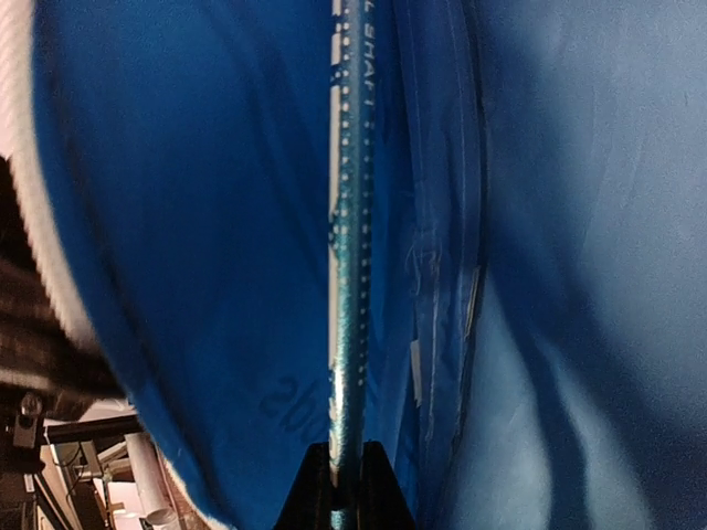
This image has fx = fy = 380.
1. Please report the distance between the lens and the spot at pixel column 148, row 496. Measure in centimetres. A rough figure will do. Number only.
59
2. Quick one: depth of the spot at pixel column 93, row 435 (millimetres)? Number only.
623
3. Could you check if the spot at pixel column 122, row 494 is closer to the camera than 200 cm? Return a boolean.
false
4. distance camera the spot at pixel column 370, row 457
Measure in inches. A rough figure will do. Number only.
3
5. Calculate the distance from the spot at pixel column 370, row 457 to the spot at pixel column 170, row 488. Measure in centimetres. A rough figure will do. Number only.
76
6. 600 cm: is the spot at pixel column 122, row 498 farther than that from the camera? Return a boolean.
false
